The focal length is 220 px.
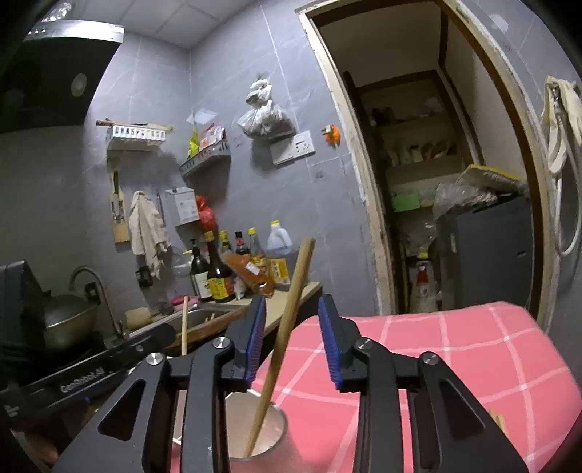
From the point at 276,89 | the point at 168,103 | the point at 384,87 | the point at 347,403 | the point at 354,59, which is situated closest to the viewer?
the point at 347,403

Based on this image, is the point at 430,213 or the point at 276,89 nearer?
the point at 276,89

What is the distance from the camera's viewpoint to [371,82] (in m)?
1.56

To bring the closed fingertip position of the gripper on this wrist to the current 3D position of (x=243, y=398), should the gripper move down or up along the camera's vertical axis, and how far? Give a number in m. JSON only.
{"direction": "down", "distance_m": 0.084}

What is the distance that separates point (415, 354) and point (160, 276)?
2.949 ft

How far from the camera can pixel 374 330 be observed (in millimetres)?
359

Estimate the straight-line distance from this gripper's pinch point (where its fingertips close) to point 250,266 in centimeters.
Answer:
69.0

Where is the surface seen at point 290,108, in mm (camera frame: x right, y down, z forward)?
(5, -519, 753)

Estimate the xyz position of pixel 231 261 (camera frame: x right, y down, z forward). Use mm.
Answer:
(-198, 64, 750)

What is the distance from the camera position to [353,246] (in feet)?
2.44

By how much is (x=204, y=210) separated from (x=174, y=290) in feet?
1.27

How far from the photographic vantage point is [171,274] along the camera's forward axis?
33.63 inches

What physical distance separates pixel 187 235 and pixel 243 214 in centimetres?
28.8

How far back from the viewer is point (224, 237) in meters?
0.95

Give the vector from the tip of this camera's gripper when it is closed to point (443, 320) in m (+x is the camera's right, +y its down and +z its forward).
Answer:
(0.274, 0.101, 0.181)

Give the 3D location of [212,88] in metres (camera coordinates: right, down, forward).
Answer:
(-0.405, -0.818, 0.928)

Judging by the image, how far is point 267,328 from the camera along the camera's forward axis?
0.53m

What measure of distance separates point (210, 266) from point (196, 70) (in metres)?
1.18

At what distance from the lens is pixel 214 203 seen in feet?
3.36

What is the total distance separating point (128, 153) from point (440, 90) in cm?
230.4

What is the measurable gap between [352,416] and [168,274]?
0.87 meters

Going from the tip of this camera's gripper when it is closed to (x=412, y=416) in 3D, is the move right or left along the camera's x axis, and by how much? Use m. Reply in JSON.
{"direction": "right", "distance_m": 0.043}

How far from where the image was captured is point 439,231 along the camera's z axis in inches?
46.14

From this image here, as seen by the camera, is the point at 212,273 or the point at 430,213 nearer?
the point at 212,273

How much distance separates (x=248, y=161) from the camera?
2.919 feet

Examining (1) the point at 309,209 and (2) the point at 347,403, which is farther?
(1) the point at 309,209

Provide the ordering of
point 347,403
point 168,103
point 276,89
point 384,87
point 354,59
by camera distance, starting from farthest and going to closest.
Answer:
point 384,87 → point 354,59 → point 168,103 → point 276,89 → point 347,403
